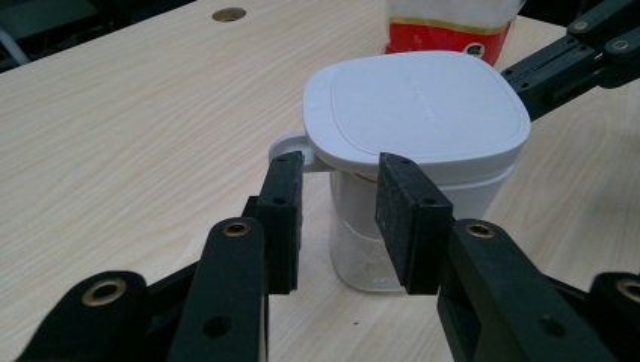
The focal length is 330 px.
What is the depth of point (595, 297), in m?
0.061
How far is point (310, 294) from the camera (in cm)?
20.2
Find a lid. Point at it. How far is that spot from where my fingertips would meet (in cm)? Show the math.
Where the fingertips would meet: at (349, 187), depth ≈ 11.2 cm
Lid: at (424, 106), depth ≈ 12.4 cm
Forward = object depth - fingertip depth = 12.4 - 11.2 = 1.2 cm
Right of the fingertips ≈ 3.0 cm
Down from the fingertips ≈ -3.0 cm
Straight-line distance = √(forward² + right² + down²) = √(1.2² + 3.0² + (-3.0)²) = 4.4 cm
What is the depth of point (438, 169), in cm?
10.3
